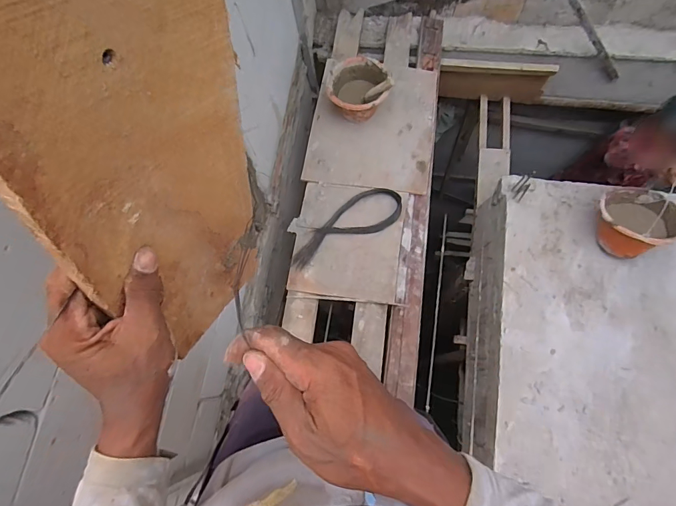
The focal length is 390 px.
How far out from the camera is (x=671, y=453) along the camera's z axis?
4.206 ft

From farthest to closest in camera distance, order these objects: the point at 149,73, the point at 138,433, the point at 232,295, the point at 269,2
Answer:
the point at 269,2, the point at 232,295, the point at 138,433, the point at 149,73

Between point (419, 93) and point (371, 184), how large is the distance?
0.492 meters

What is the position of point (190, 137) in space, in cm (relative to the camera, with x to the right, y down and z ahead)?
(-10.8, -8.4, 28.8)

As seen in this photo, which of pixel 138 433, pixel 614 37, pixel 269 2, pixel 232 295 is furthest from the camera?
pixel 614 37

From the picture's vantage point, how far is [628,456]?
1.280 m

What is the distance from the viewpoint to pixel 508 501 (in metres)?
0.257

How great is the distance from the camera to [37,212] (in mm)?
206

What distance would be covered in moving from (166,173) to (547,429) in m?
1.466

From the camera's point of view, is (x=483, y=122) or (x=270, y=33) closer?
(x=270, y=33)

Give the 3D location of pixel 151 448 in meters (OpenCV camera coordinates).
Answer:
(-0.154, 0.162, 0.330)

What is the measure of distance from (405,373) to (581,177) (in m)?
1.395

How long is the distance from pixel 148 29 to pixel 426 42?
6.459 ft

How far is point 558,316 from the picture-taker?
4.668ft

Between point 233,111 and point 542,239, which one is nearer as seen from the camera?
point 233,111

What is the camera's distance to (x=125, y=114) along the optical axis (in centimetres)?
23.0

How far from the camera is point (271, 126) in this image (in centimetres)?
156.2

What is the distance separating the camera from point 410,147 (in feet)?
5.440

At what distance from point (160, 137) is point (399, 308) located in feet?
4.166

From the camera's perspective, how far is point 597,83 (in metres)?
2.019

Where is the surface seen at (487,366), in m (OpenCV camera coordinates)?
(0.572, 0.434, 1.508)

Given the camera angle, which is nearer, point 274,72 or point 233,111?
point 233,111

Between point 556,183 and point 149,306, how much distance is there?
5.540 feet
